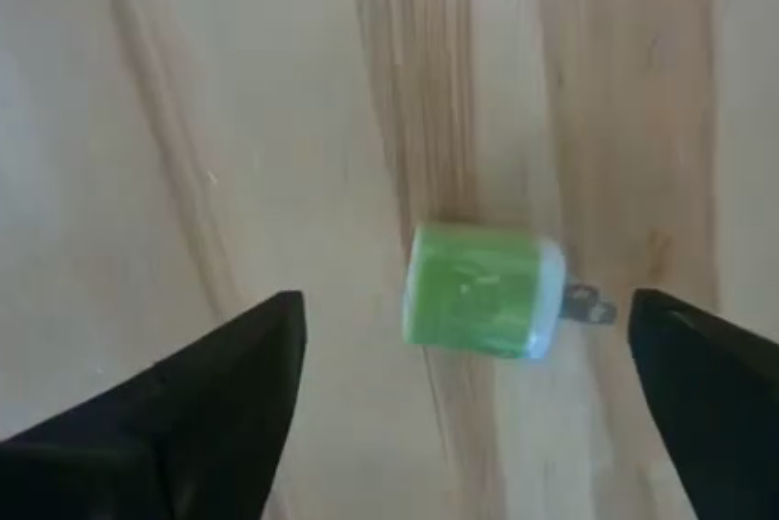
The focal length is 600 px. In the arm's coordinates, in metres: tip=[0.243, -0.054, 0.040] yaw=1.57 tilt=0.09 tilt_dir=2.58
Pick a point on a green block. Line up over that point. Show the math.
Green block: pixel (482, 294)
Going straight down, the gripper lands at: (451, 247)
Gap right in the picture ≈ 0.008 m
Gap up in the picture ≈ -0.013 m
Picture right, in the arm's axes = (cos(yaw), sin(yaw)) = (cos(1.57), sin(1.57)) = (0.001, 1.000)
Picture up, in the arm's axes = (-sin(yaw), cos(yaw)) = (-1.000, 0.001)
Move = gap right * picture right + gap up * picture up = 0.008 * (0.001, 1.000) + (-0.013) * (-1.000, 0.001) = (0.013, 0.008) m
Target = tip + move = (0.243, -0.054) + (0.013, 0.008) = (0.256, -0.046) m
Length of the move = sqrt(0.013^2 + 0.008^2) = 0.015 m
Lined up before moving (within 0.02 m)? 0.015 < 0.02, so yes
